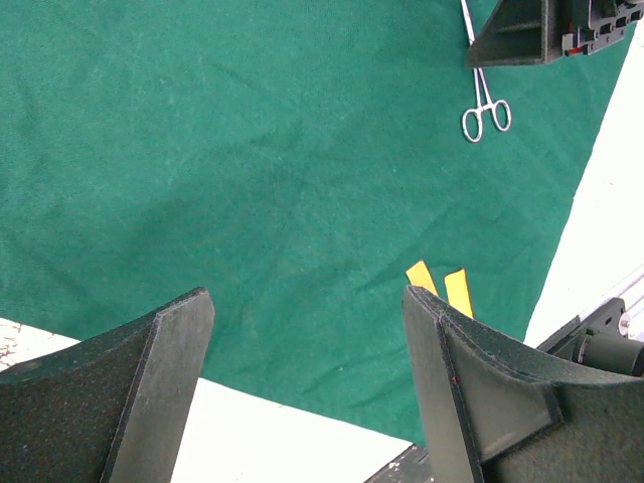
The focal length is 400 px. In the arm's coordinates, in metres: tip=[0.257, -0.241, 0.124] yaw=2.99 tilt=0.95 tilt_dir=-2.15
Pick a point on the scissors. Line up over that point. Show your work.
Scissors: pixel (490, 106)
Going straight down, the gripper lands at: (224, 271)
Gap right in the image ≈ 0.240 m
Gap up in the image ≈ 0.136 m
Image right, in the arm's axes = (cos(yaw), sin(yaw)) = (cos(2.99), sin(2.99)) = (-0.989, 0.151)
Image up, in the arm's axes = (-sin(yaw), cos(yaw)) = (-0.151, -0.989)
Move = gap right × image right + gap up × image up = 0.240 × (-0.989, 0.151) + 0.136 × (-0.151, -0.989) = (-0.258, -0.098) m
Goal = tip + move = (0.257, -0.241) + (-0.258, -0.098) = (-0.001, -0.339) m
Distance to move = √((-0.258)² + (-0.098)²) = 0.276 m
Lined up already (within 0.02 m)? 0.276 ≥ 0.02, so no
